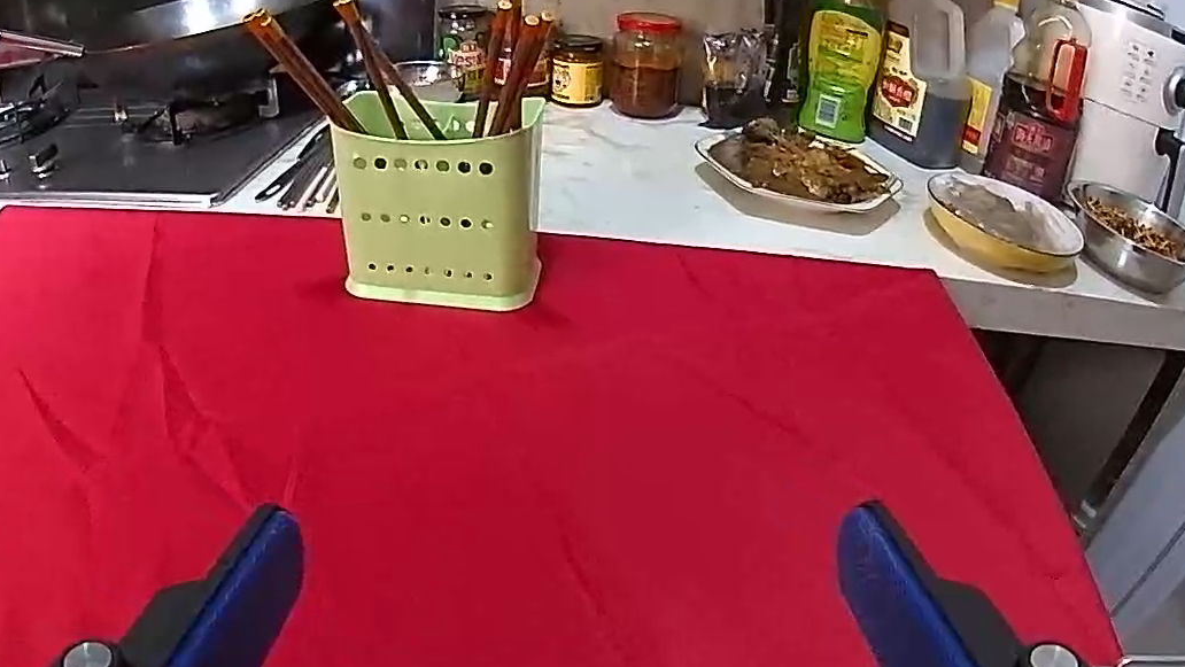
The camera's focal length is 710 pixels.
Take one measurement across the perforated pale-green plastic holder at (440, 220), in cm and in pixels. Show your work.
Physical size ~ 15.3 cm
Edge pixels: (432, 305), (439, 104)
Size in the image = sqrt((439 - 432)**2 + (305 - 104)**2) = 201 px
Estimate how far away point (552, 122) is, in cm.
87.2
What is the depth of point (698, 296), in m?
0.536
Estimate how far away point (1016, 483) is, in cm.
37.1
